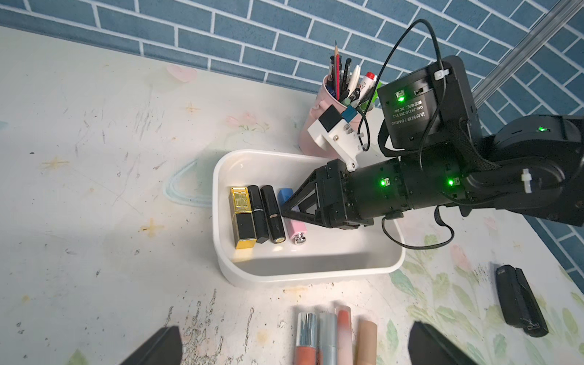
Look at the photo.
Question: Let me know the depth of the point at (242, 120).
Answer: The depth is 45.0 centimeters.

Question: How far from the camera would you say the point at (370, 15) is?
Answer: 51.7 centimeters.

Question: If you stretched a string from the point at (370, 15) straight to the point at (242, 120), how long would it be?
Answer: Around 34.1 centimeters.

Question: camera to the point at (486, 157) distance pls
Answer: I'd estimate 19.9 centimeters.

